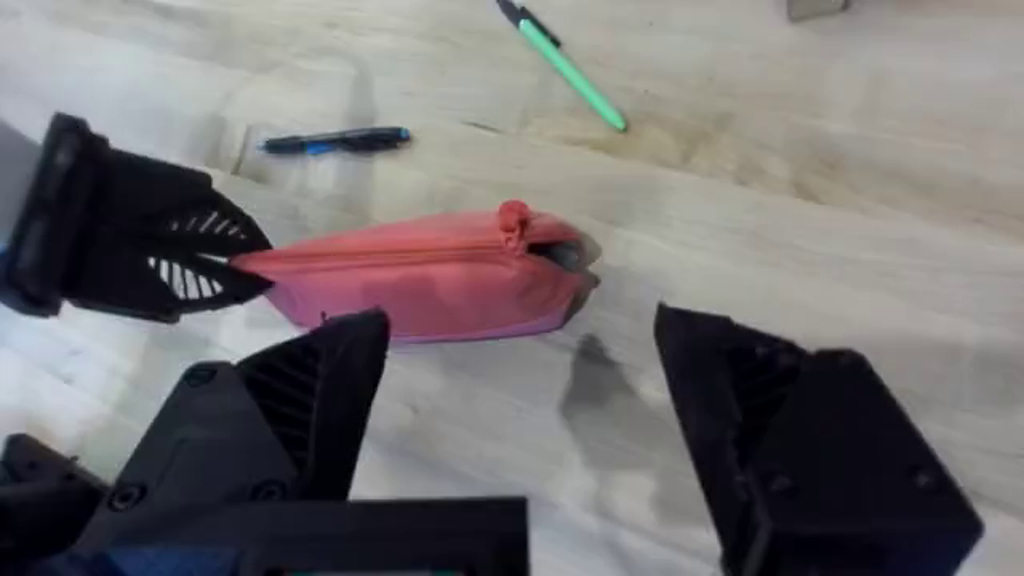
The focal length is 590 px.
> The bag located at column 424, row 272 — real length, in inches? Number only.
8.6
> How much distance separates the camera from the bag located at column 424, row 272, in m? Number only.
0.334
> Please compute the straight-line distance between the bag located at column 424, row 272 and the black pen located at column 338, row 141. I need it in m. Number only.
0.189
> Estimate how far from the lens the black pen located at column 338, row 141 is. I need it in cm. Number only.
46.3
